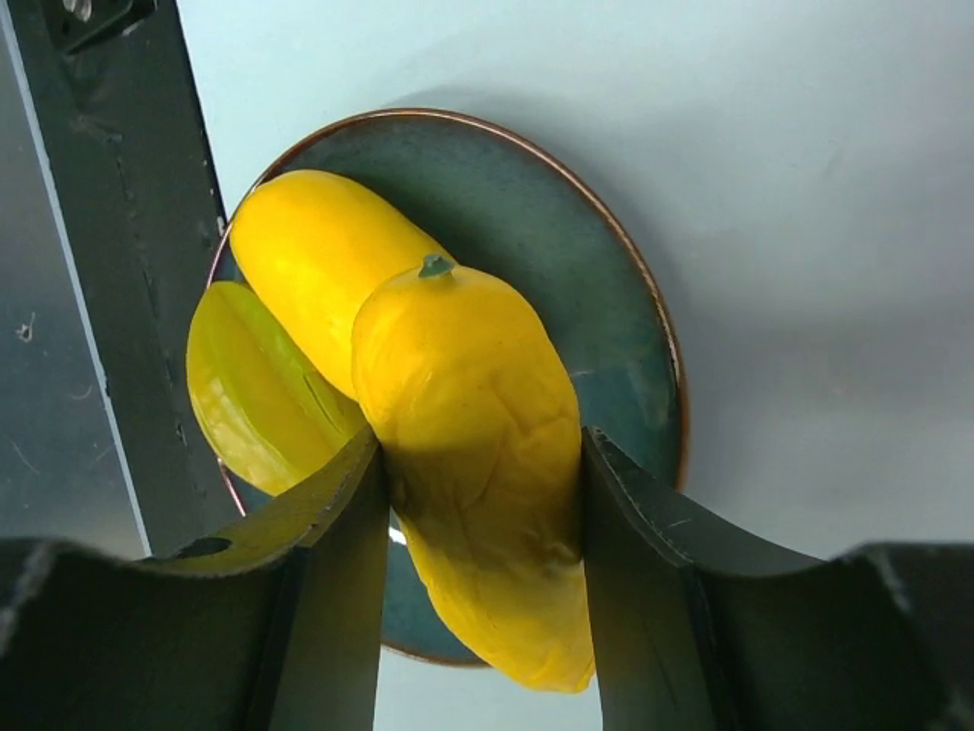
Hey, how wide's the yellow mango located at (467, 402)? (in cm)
4.3 cm
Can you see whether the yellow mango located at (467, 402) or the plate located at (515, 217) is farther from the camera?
the plate
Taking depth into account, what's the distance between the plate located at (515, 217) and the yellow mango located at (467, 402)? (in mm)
113 mm
